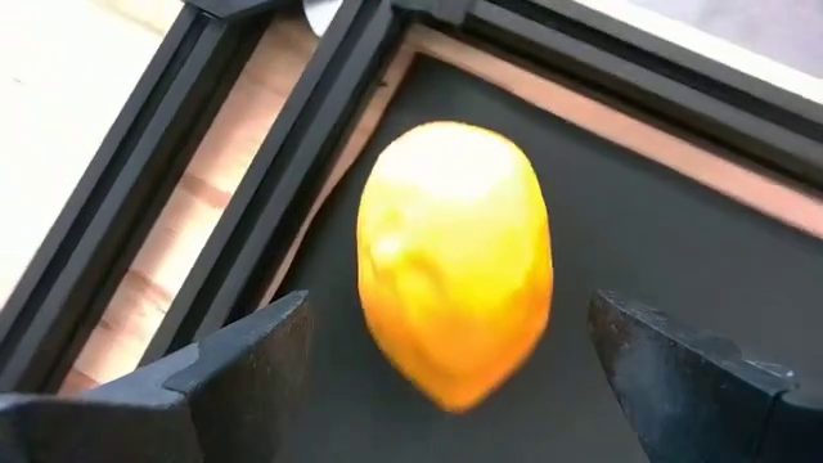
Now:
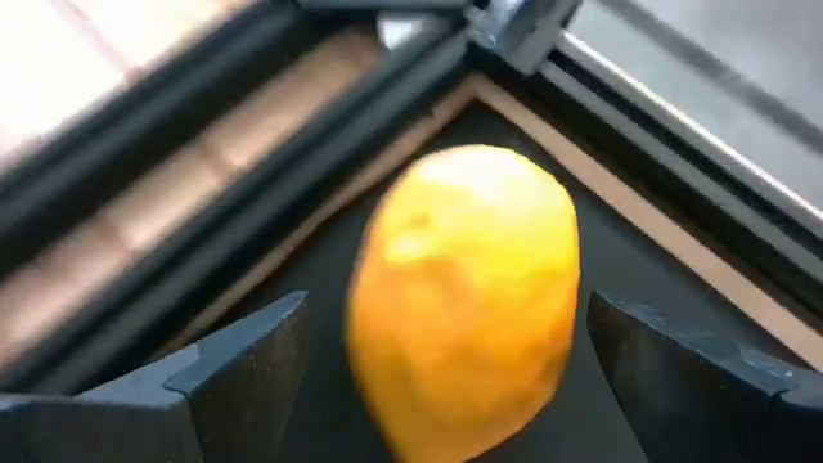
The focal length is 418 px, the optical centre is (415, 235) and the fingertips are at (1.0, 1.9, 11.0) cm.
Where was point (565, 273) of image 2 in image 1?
[528, 229]
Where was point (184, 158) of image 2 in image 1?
[173, 196]
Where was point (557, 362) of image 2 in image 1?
[541, 300]
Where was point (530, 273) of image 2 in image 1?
[496, 245]
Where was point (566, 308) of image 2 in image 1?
[538, 254]
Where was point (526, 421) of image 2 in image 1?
[528, 347]
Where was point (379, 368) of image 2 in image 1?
[398, 342]
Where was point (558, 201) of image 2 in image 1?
[514, 168]
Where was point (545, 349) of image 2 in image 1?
[526, 297]
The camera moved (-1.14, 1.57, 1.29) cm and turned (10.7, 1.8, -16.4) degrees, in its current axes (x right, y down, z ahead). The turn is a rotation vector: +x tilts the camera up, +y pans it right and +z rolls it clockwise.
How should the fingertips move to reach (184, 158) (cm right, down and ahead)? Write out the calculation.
In image 1: (173, 196)
Lens distortion: small
With the camera's turn undone = (173, 196) rotated by (-10.7, -1.8, 16.4) degrees = (169, 204)
Disparity in y = 204 − 158 = 46 px
Pixels from centre = 204 − 235 = -31 px
Depth = (focal length × move down − pixels from centre × move ahead) / disparity = (418 × 1.57 − (-31) × 1.29) / 46 = (656.26 − (-39.99)) / 46 = 696.25 / 46 = 15.1 cm
Right of the camera = (x − centre x) × depth / focal length = (184 − 415) × 15.1 / 418 = -8.3 cm
Down from the camera = (y − centre y) × depth / focal length = (158 − 235) × 15.1 / 418 = -2.8 cm
From the fingertips = (right, down, depth) − fingertips = (-8.3, -2.8, 15.1) − (1.0, 1.9, 11.0) = (-9.3, -4.7, 4.1) cm
Between the fingers? no
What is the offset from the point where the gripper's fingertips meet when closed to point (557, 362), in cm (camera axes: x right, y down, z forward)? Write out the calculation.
In image 1: (541, 300)
Lens distortion: small
With the camera's turn undone = (541, 300) rotated by (-10.7, -1.8, 16.4) degrees = (498, 415)
Disparity in x = 498 − 557 = -59 px
Pixels from centre = 498 − 415 = 83 px
Depth = (focal length × move right − pixels from centre × move ahead) / disparity = (418 × (-1.14) − 83 × 1.29) / (-59) = (-476.52 − 107.07) / (-59) = -583.59 / (-59) = 9.9 cm
Right of the camera = (x − centre x) × depth / focal length = (557 − 415) × 9.9 / 418 = 3.4 cm
Down from the camera = (y − centre y) × depth / focal length = (362 − 235) × 9.9 / 418 = 3.0 cm
From the fingertips = (right, down, depth) − fingertips = (3.4, 3.0, 9.9) − (1.0, 1.9, 11.0) = (2.4, 1.1, -1.1) cm
Between the fingers? maybe
